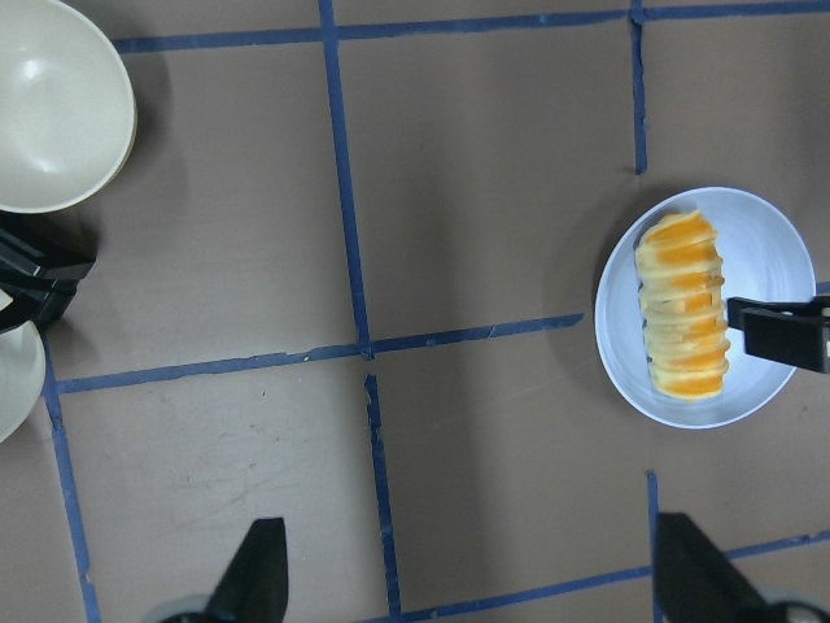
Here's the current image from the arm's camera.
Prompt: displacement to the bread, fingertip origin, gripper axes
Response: right by 19 centimeters, up by 1 centimeter, forward by 32 centimeters

